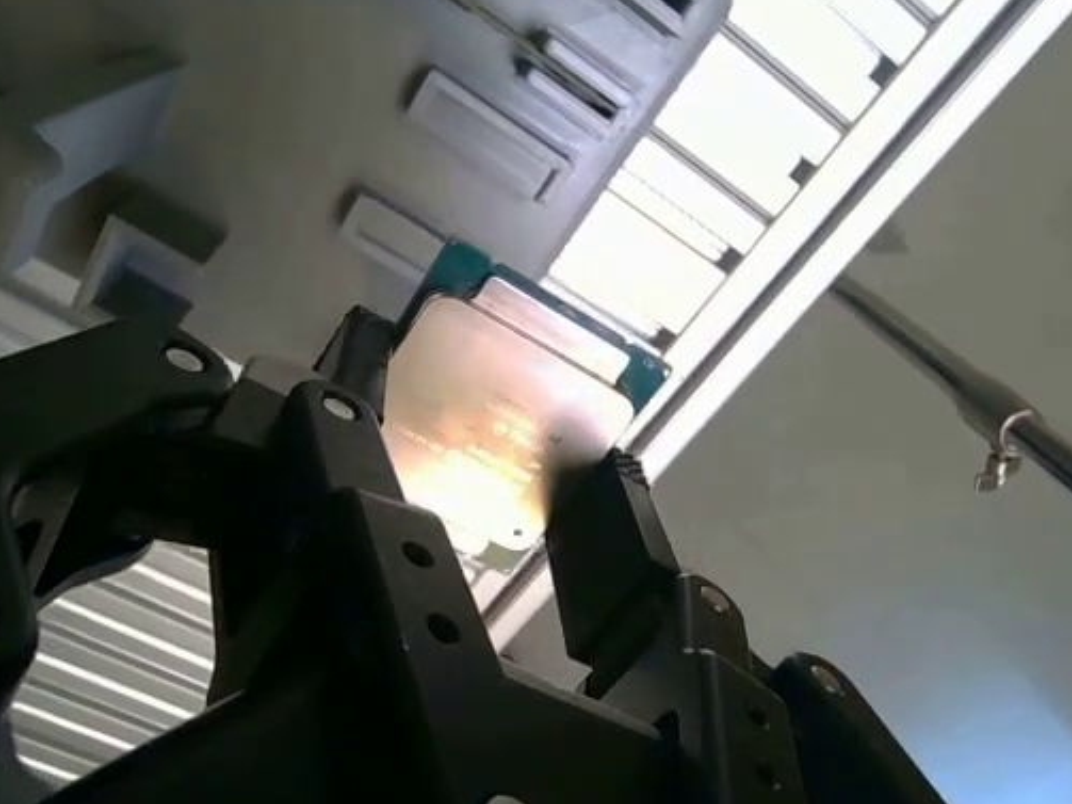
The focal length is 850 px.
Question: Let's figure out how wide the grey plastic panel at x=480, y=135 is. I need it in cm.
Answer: 1.9 cm

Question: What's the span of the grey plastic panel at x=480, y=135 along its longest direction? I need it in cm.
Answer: 5.6 cm

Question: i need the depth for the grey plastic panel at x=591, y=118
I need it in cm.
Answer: 26.9 cm

